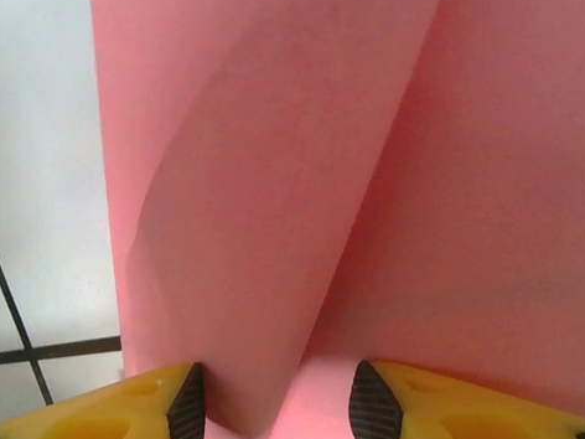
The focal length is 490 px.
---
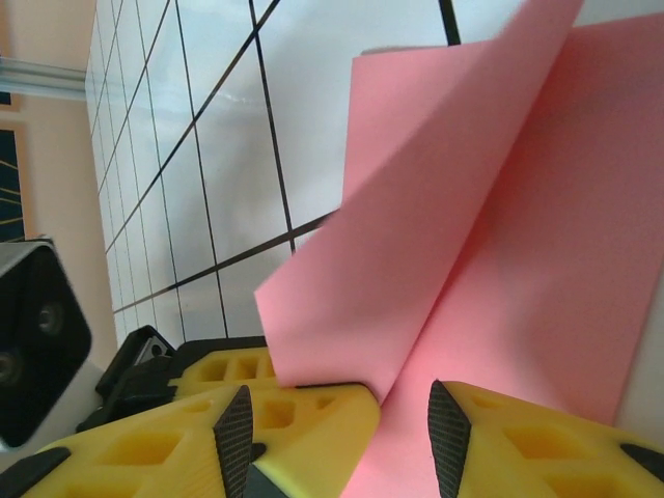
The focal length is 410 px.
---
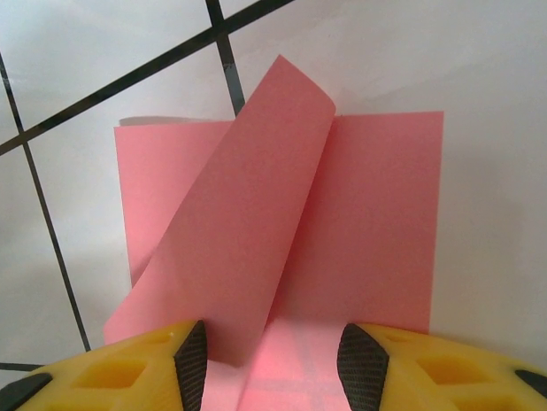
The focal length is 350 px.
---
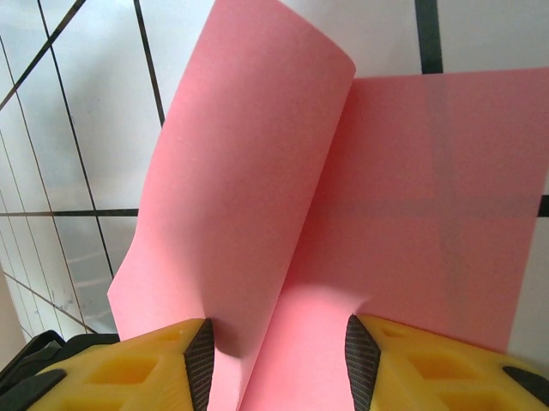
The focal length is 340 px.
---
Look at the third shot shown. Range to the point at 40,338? 149 mm
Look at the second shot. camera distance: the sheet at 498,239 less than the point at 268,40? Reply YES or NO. YES
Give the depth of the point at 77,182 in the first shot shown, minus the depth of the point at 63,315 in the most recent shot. -225 mm
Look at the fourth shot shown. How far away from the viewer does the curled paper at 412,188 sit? 73 mm
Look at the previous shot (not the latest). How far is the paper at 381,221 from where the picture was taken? 82 mm
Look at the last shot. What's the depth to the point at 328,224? 90 mm
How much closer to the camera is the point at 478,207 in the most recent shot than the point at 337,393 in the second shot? 59 mm
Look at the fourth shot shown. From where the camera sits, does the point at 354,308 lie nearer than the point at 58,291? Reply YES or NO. YES
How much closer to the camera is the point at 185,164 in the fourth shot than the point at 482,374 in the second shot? 24 mm
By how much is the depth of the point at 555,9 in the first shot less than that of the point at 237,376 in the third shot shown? 34 mm
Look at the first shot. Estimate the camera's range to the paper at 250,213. 95 mm
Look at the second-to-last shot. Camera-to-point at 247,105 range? 86 mm
